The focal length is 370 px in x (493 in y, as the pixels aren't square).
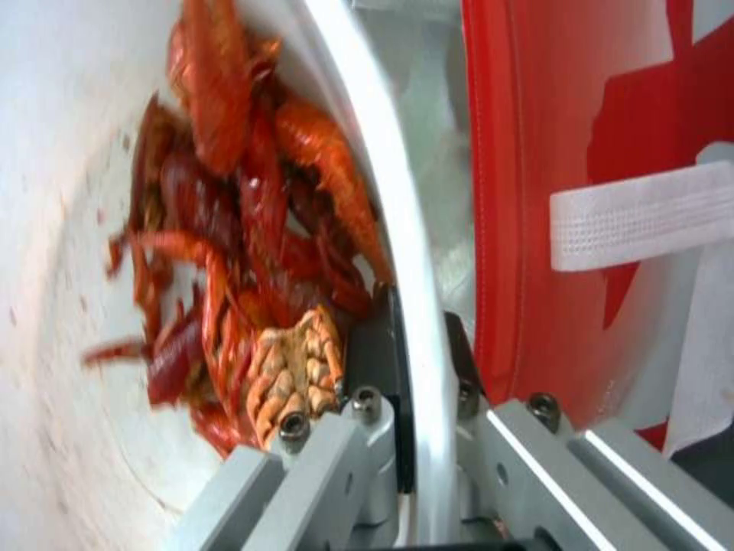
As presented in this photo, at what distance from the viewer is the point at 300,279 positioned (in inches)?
5.50

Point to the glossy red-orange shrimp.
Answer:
[252, 252]
